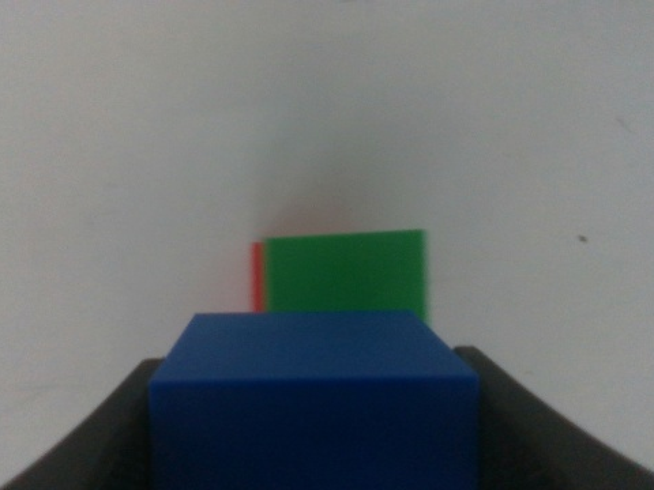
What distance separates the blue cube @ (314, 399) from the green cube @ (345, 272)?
~8.8 cm
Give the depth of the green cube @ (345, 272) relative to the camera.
~18.8 cm
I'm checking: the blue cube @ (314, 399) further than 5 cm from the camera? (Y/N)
Y
